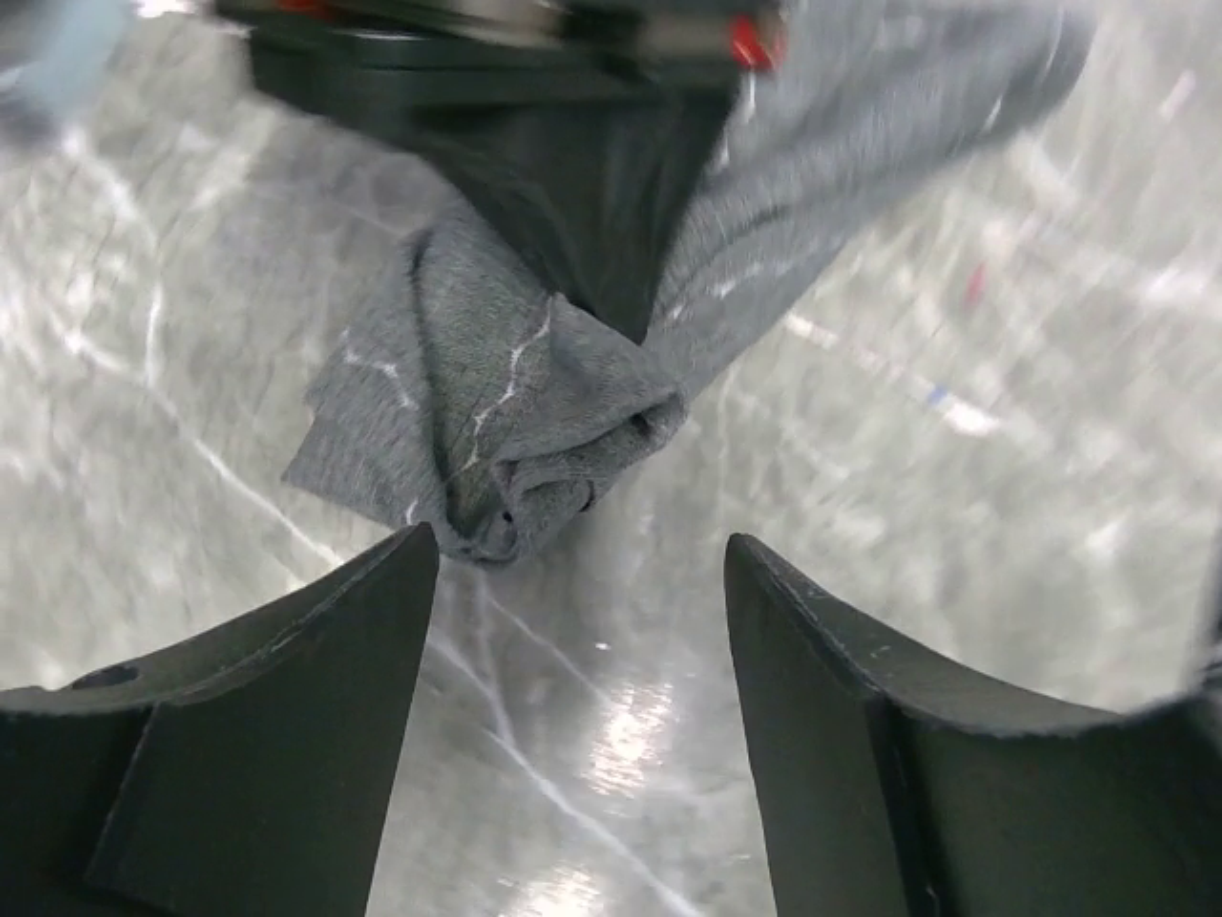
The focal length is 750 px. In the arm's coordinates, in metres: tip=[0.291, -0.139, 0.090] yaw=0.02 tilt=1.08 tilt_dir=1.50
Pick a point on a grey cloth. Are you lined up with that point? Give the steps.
Grey cloth: at (482, 409)
Going straight down, the gripper lands at: (544, 570)
Gap right in the image ≈ -0.020 m
Gap up in the image ≈ 0.046 m
Image right, in the arm's axes = (cos(yaw), sin(yaw)) = (cos(0.02), sin(0.02)) = (1.000, 0.020)
Image up, in the arm's axes = (-sin(yaw), cos(yaw)) = (-0.020, 1.000)
Move = gap right × image right + gap up × image up = -0.020 × (1.000, 0.020) + 0.046 × (-0.020, 1.000) = (-0.021, 0.046) m
Target = tip + move = (0.291, -0.139) + (-0.021, 0.046) = (0.270, -0.093) m
Length of the move = √((-0.021)² + 0.046²) = 0.051 m
Lined up (within 0.02 m)? 0.051 ≥ 0.02, so no
